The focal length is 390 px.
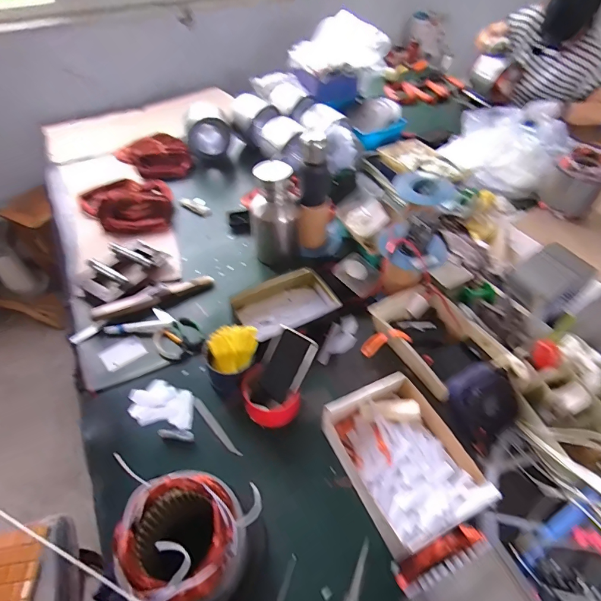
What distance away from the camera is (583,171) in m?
1.128

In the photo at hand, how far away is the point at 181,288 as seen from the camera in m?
0.952

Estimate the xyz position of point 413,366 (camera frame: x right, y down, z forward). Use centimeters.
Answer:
(23.5, 13.7, 81.5)

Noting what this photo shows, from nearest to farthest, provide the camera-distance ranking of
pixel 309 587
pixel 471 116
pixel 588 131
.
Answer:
pixel 309 587 < pixel 471 116 < pixel 588 131

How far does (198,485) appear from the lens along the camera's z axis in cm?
50.7

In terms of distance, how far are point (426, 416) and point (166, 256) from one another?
73.9 cm

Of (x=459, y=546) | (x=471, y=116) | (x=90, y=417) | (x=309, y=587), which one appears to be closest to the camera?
(x=459, y=546)

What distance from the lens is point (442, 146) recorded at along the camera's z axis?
137.4 centimetres

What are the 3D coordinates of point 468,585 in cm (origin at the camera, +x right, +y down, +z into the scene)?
(19.5, 33.0, 45.4)

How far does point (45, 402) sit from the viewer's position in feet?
5.230

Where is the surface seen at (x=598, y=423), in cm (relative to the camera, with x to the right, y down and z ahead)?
(50.5, 20.8, 66.4)

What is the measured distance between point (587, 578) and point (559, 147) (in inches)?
52.08

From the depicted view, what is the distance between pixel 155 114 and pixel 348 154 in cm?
83.6

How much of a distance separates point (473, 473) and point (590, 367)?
308 millimetres

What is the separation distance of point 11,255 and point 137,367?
134.1 cm

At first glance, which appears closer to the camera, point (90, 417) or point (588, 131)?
point (90, 417)

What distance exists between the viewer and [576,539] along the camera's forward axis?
55.0 cm

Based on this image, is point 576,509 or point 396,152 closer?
point 576,509

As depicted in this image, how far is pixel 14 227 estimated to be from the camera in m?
1.755

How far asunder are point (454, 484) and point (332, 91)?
1402mm

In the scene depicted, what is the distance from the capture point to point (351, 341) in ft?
2.962

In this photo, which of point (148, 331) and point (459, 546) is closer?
point (459, 546)

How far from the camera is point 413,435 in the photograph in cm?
69.9
